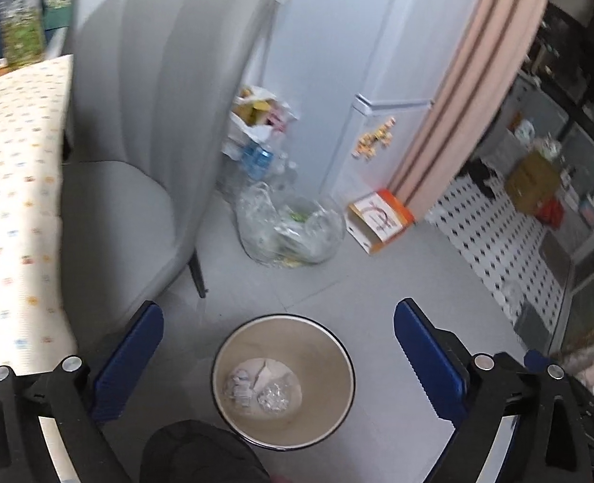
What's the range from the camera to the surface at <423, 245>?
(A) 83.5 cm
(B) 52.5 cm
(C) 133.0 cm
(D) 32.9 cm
C
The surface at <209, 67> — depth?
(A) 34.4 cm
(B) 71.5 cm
A
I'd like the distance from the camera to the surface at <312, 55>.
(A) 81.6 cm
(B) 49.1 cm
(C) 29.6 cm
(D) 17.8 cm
A
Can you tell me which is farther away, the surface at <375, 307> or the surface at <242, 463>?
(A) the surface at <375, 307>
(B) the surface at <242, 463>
A
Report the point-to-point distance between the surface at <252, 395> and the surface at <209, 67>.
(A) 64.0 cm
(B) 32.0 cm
A
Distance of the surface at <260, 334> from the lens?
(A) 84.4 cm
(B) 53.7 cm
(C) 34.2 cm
B
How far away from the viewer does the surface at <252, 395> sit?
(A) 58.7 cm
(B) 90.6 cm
A
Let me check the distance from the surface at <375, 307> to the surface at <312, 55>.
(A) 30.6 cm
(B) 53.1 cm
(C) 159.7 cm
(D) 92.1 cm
D
